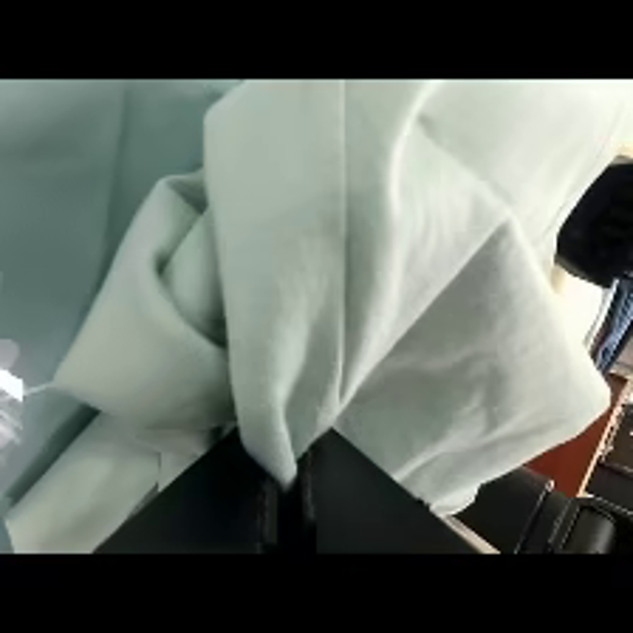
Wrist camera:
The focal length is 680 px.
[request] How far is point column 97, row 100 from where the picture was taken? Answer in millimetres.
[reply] About 153 mm.
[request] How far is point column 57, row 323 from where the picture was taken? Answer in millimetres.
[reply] About 166 mm.
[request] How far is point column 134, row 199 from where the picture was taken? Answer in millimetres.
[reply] About 172 mm.
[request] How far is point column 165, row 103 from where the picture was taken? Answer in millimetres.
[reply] About 169 mm.
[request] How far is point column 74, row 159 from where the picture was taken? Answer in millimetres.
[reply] About 153 mm.
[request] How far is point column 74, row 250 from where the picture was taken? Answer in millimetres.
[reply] About 163 mm.
